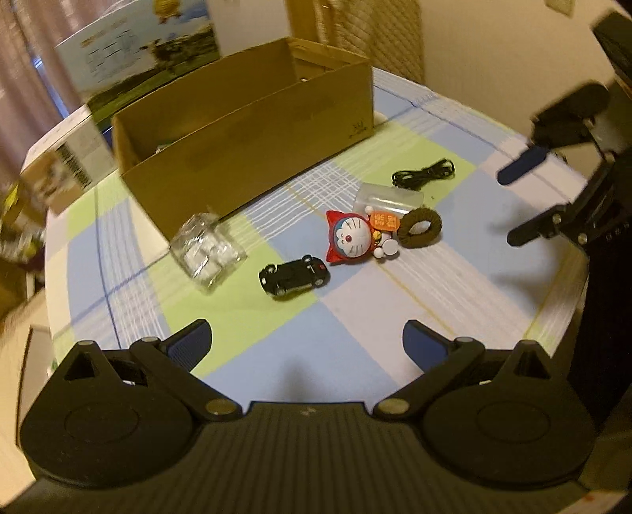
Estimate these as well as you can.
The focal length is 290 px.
Distance of the spot at (516, 286) from camera < 50 centimetres?
A. No B. Yes
Answer: B
How far is the spot at (467, 37) from me, looking through this camera?
A. 44.1 centimetres B. 68.5 centimetres
Answer: B
What's the z-distance of the spot at (438, 258) from the camera?
A. 213.6 centimetres B. 110.3 centimetres C. 29.4 centimetres D. 57.0 centimetres
Answer: C
Find the distance between the spot at (267, 197) and the camera.
A. 22.5 centimetres B. 7.7 centimetres C. 13.2 centimetres D. 38.4 centimetres
Answer: D
What's the depth of the spot at (333, 128) in this frame?
A. 66.7 centimetres B. 211.9 centimetres C. 37.4 centimetres D. 118.8 centimetres
Answer: C
How far into the scene is the spot at (240, 360), counting from the camera?
A. 12.1 centimetres B. 57.4 centimetres C. 26.4 centimetres
Answer: C
Tell me the distance from the viewpoint to the spot at (219, 141).
A. 11.2 centimetres B. 17.9 centimetres C. 45.7 centimetres D. 28.6 centimetres
Answer: D
